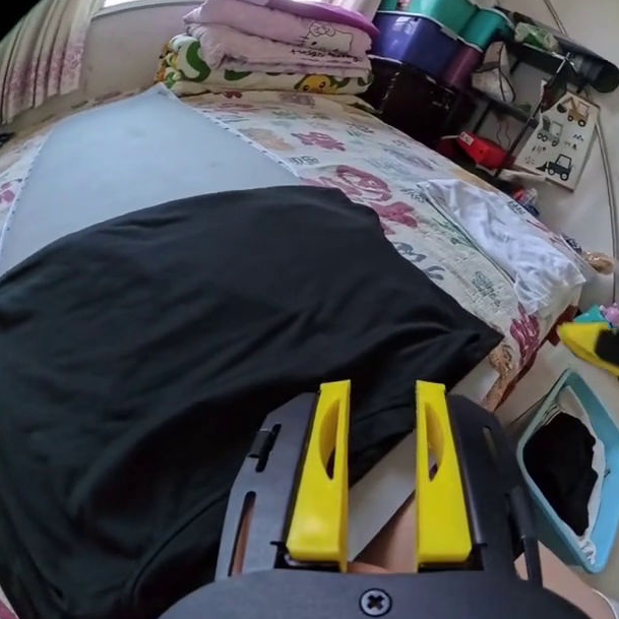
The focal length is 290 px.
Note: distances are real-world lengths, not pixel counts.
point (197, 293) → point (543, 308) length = 66.1cm
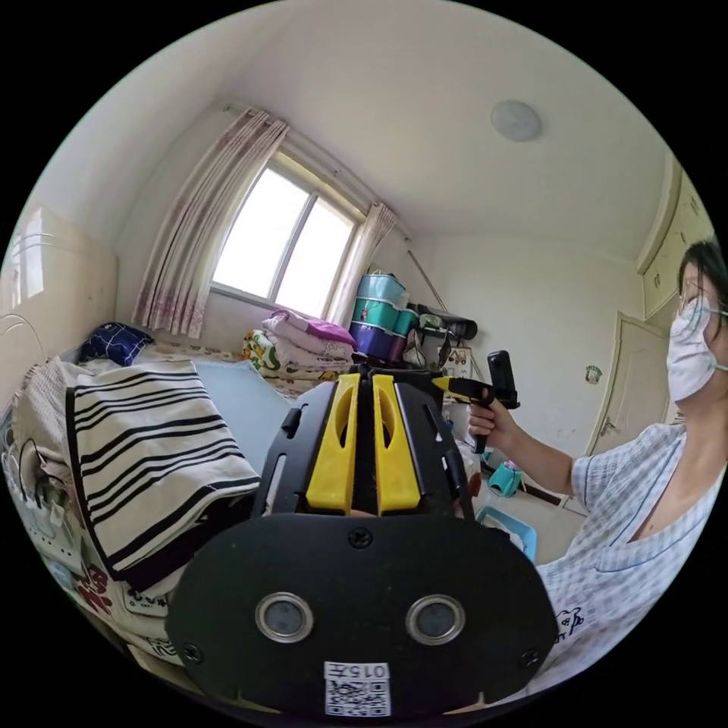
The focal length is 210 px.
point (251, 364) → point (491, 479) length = 305.5cm
